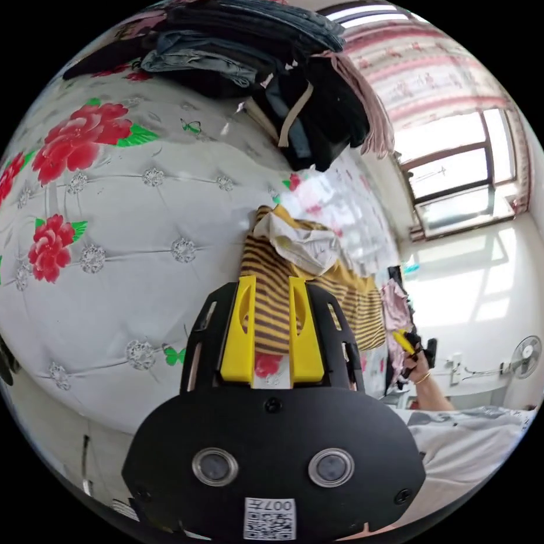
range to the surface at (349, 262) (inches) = 19.9
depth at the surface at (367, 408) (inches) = 1.6
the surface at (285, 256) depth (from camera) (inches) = 11.1
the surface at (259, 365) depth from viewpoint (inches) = 9.4
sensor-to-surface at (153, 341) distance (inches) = 6.1
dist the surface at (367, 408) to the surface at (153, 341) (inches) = 8.3
